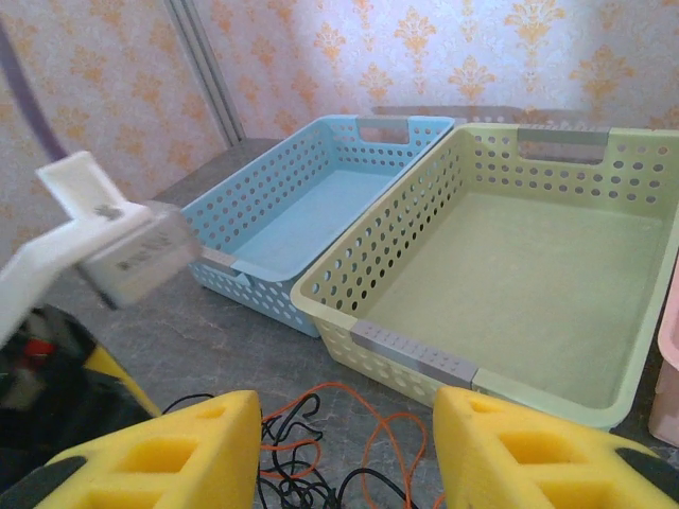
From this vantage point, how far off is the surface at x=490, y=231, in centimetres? ~42.0 centimetres
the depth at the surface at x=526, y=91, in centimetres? ~48.9 centimetres
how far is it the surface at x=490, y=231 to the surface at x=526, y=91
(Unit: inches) ~7.7 inches
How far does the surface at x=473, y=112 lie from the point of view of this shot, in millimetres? ~542 millimetres
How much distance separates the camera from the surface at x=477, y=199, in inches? ~18.5 inches
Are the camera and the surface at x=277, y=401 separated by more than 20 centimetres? Yes
